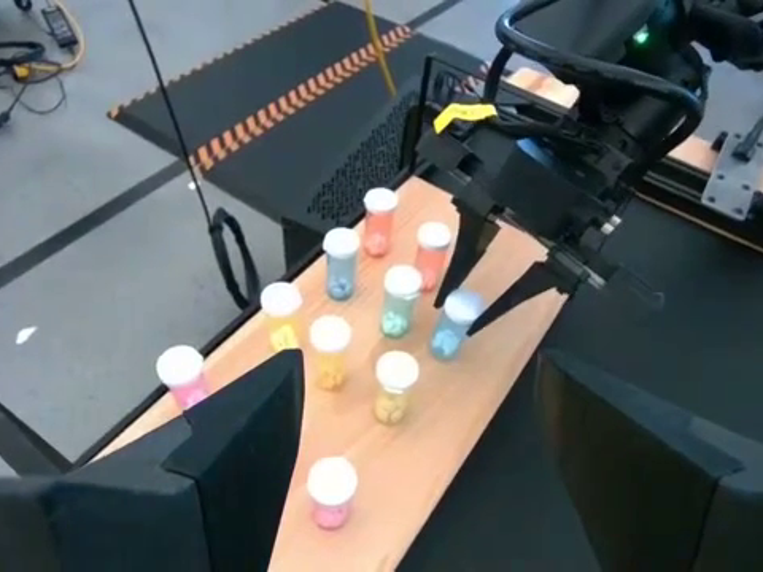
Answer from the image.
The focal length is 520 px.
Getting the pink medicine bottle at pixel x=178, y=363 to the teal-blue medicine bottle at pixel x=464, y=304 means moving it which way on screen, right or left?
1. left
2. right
2
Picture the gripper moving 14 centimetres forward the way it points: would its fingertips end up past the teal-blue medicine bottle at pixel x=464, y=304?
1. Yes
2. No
2
